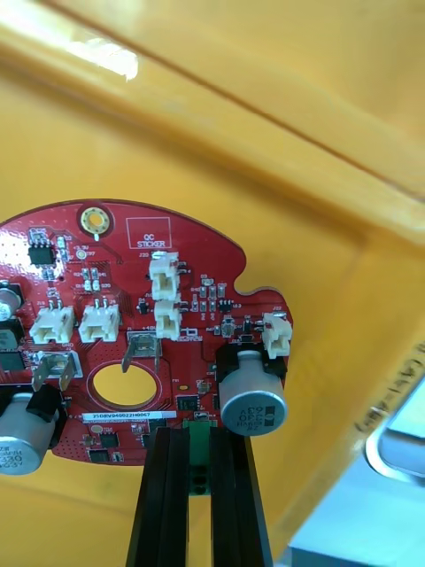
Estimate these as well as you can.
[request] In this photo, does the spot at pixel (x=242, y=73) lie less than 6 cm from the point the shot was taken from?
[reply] Nope
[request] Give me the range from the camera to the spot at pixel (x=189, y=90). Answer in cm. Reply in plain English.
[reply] Somewhere near 11.3 cm.
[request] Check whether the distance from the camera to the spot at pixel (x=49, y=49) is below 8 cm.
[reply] Nope
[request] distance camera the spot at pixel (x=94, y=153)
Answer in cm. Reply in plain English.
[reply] Roughly 17.4 cm from the viewpoint.
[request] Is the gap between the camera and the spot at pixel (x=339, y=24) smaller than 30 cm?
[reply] Yep
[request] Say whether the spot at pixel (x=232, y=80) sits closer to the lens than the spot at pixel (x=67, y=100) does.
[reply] Yep
